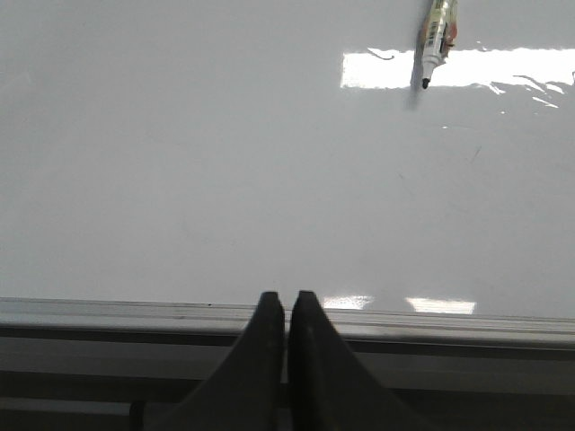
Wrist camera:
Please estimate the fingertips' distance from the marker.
32.0 cm
